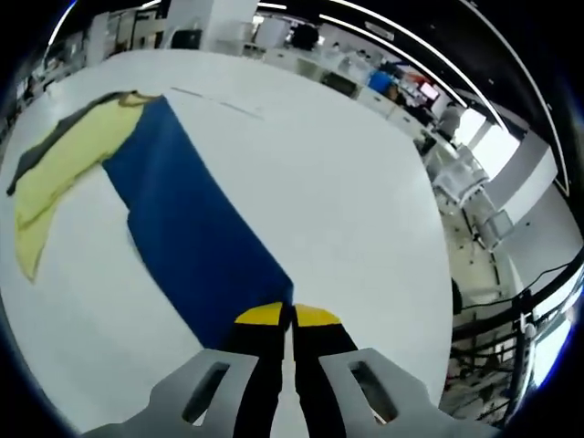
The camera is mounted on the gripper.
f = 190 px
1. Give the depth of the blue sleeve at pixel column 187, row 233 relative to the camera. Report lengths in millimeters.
157
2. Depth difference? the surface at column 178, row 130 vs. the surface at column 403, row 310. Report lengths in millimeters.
46
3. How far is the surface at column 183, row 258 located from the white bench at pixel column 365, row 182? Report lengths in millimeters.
293
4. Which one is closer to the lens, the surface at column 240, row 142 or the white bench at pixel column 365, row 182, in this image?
surface at column 240, row 142
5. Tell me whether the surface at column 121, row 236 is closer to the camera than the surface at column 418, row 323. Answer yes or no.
Yes.
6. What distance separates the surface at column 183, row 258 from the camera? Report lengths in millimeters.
145
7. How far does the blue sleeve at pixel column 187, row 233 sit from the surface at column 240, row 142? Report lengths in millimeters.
169
